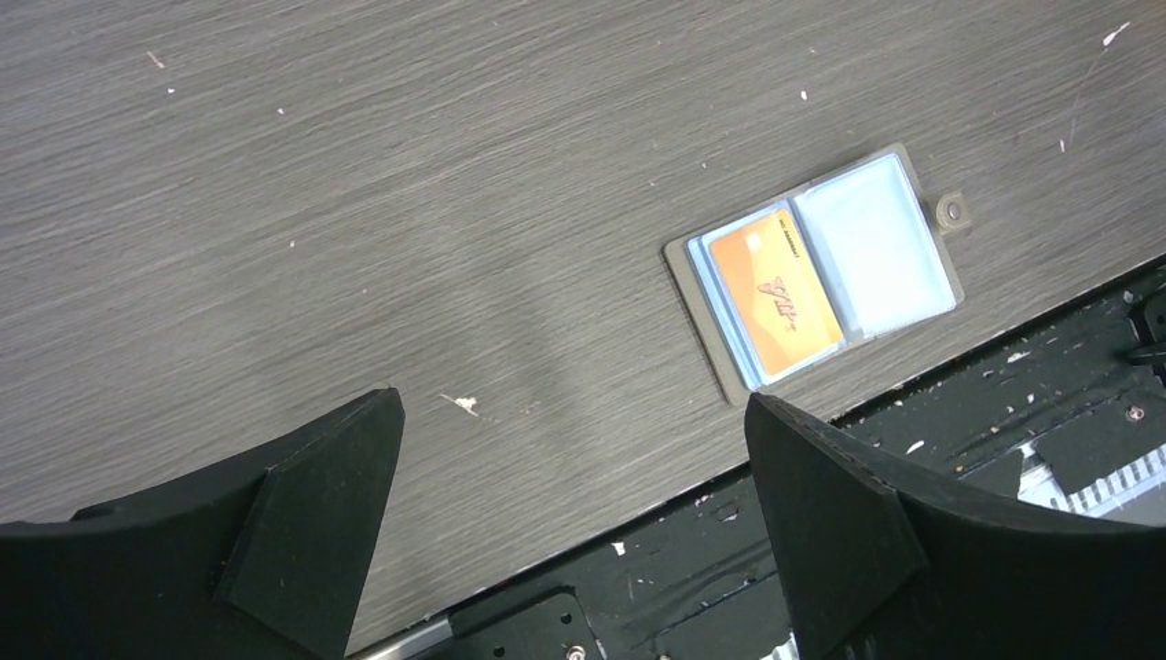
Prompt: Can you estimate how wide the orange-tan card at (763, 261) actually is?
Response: roughly 5.4 cm

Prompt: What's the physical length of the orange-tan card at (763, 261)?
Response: roughly 8.5 cm

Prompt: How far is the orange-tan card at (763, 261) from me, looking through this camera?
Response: roughly 34.6 cm

